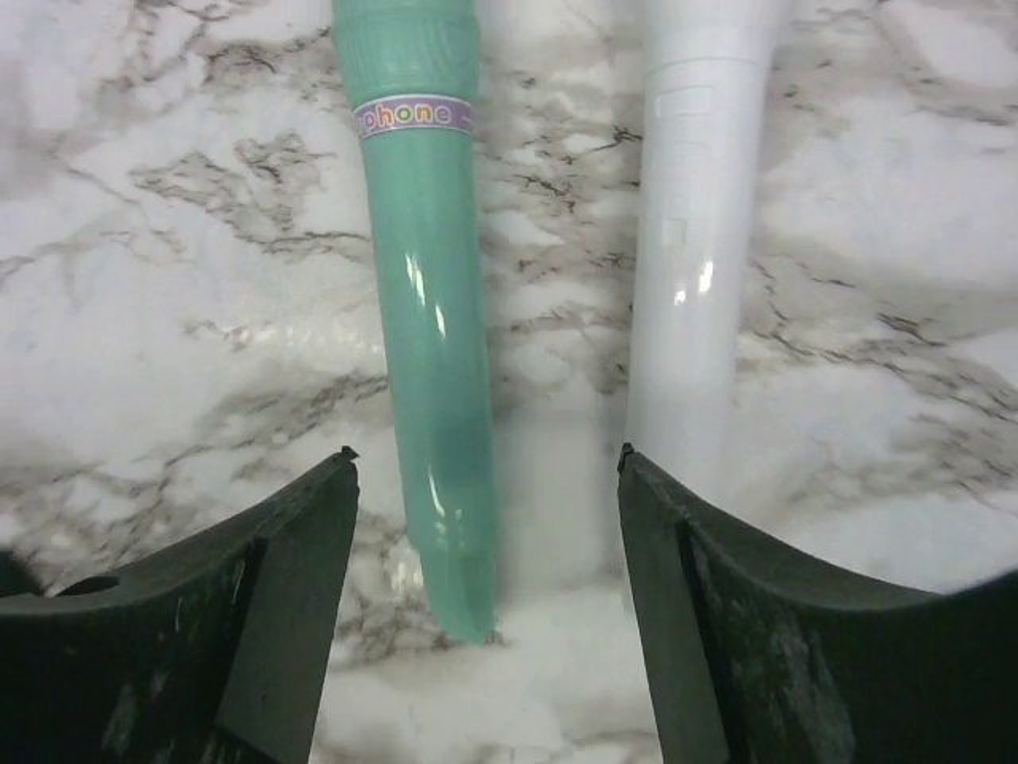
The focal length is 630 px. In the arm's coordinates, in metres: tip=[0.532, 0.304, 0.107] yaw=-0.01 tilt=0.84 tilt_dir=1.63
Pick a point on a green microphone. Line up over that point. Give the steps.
Green microphone: pixel (407, 54)
Where the gripper would land: (514, 433)
Gap right in the image ~ -0.026 m
Gap up in the image ~ 0.115 m
Image right, in the arm's axes = (cos(yaw), sin(yaw)) = (cos(-0.01), sin(-0.01)) = (1.000, -0.010)
Image up, in the arm's axes = (-sin(yaw), cos(yaw)) = (0.010, 1.000)
Move = gap right * image right + gap up * image up = -0.026 * (1.000, -0.010) + 0.115 * (0.010, 1.000) = (-0.025, 0.115) m
Target = tip + move = (0.532, 0.304) + (-0.025, 0.115) = (0.507, 0.419) m
Distance to move = sqrt((-0.025)**2 + 0.115**2) = 0.118 m
Already lined up (within 0.02 m)? 0.118 >= 0.02, so no
